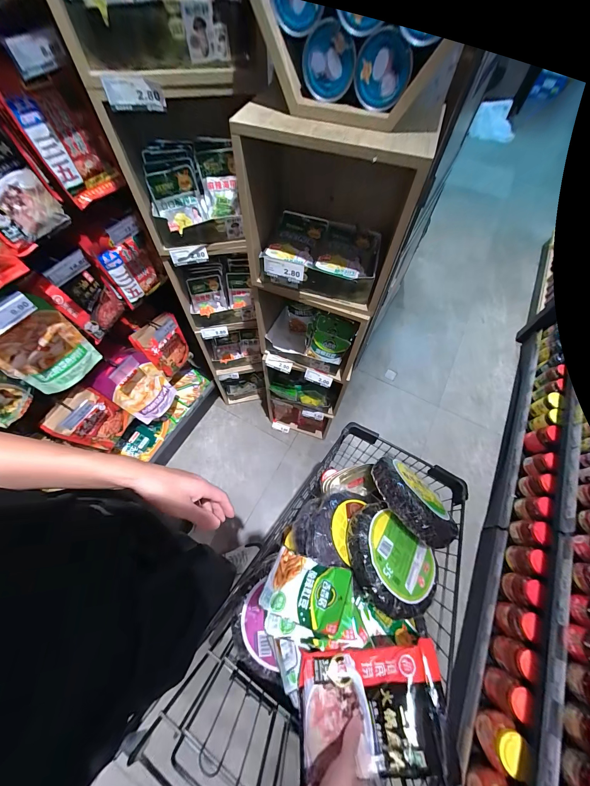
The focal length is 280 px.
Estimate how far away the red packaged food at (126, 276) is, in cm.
83.6
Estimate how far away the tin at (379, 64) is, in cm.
36.1
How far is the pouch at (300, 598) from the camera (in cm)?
51.1
